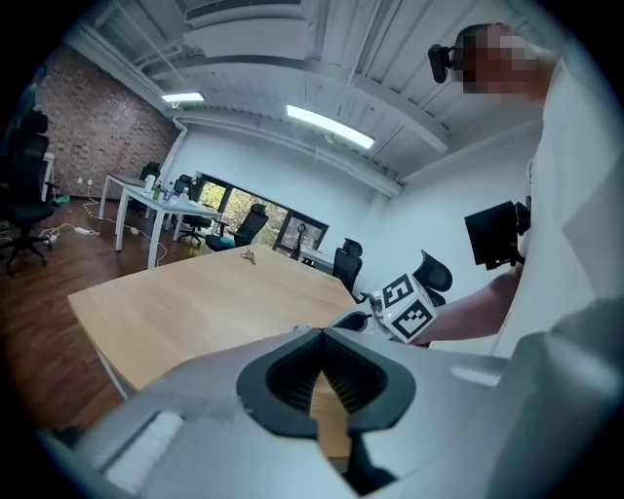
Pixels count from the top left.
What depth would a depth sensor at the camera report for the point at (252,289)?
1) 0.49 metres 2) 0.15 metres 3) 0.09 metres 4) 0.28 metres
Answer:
1
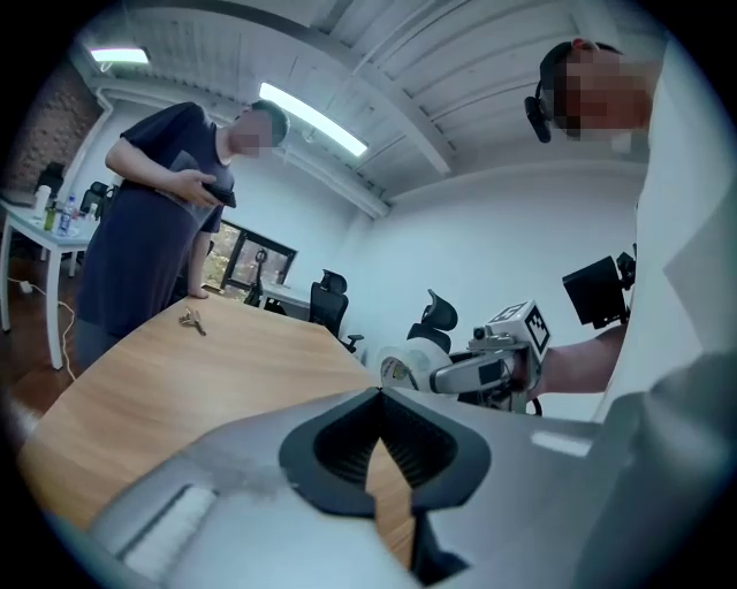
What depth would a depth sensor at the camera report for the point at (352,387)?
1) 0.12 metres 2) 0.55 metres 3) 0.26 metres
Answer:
2
